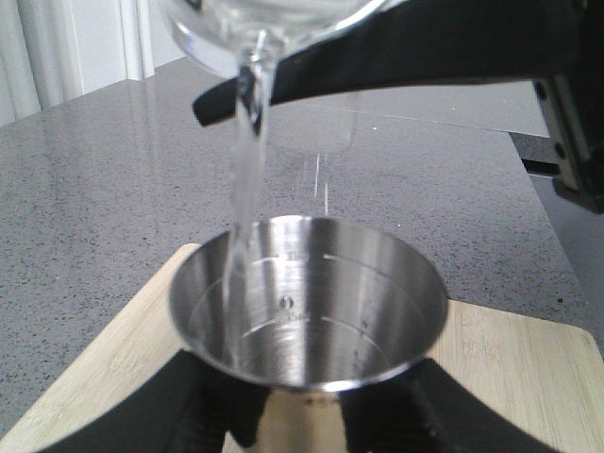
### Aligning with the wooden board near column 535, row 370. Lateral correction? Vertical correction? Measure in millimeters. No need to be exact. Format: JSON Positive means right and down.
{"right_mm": 132, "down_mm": 105}

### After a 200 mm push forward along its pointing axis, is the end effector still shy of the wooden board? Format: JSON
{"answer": false}

